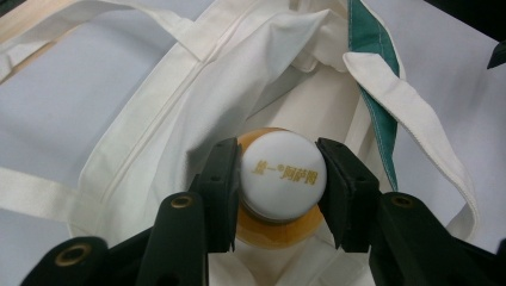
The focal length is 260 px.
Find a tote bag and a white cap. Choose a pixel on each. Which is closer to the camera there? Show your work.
Tote bag: at (255, 69), depth ≈ 19.0 cm
White cap: at (283, 171), depth ≈ 8.9 cm
Compare the depths: 8.9 < 19.0
Closer to the camera: white cap
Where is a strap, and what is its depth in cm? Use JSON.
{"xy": [389, 89], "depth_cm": 17.8}
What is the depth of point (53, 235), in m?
0.221
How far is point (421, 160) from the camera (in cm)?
27.2
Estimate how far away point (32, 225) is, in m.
0.222
